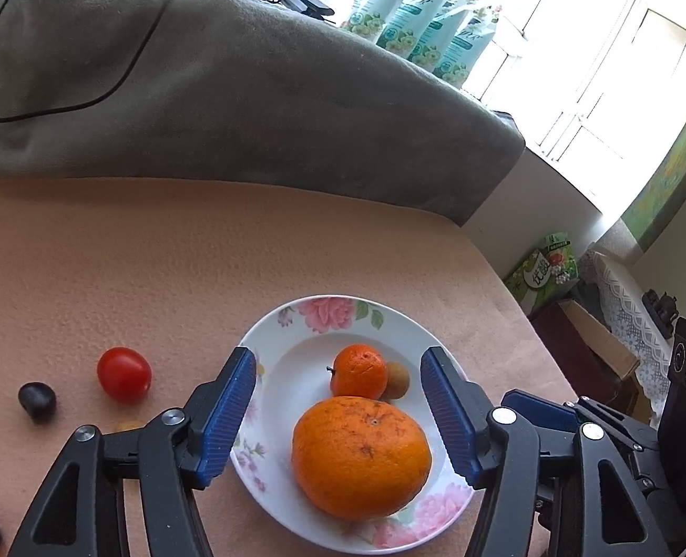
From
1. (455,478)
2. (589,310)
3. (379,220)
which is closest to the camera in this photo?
(455,478)

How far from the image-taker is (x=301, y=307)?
222mm

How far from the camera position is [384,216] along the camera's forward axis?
40.3 centimetres

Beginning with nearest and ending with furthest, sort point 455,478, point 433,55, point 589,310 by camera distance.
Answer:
point 455,478 < point 433,55 < point 589,310

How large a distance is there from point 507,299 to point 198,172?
42.0 cm

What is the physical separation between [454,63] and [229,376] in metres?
0.60

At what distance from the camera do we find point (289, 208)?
328mm

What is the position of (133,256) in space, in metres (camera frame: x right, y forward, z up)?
(-0.162, 0.213, 0.016)

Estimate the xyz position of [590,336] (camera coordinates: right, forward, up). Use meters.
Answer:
(0.615, 0.625, -0.148)

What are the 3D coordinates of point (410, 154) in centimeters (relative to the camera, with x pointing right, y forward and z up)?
(8.1, 36.3, 14.9)

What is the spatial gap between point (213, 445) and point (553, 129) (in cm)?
216.1

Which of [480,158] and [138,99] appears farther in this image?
[480,158]

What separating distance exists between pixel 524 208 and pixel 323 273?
0.49 meters

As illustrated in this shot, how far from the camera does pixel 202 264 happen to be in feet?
0.79

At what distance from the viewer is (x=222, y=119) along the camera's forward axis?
0.24 meters

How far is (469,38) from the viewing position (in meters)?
0.42

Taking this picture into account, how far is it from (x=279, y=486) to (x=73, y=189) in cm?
29.3

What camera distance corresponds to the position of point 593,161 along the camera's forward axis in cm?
142.9

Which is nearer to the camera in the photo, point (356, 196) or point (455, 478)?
point (455, 478)

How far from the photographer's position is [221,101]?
0.22 meters

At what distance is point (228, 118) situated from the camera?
238 mm

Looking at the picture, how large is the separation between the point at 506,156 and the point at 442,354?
1.392 ft

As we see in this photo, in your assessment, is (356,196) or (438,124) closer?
(438,124)
